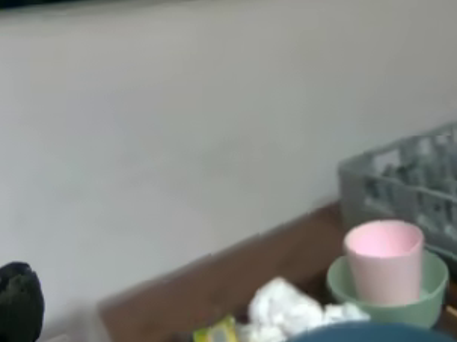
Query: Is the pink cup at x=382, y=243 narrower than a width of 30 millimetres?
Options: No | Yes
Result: No
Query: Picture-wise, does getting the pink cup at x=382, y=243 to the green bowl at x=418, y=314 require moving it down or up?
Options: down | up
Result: down
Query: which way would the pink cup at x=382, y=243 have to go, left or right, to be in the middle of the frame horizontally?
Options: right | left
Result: left
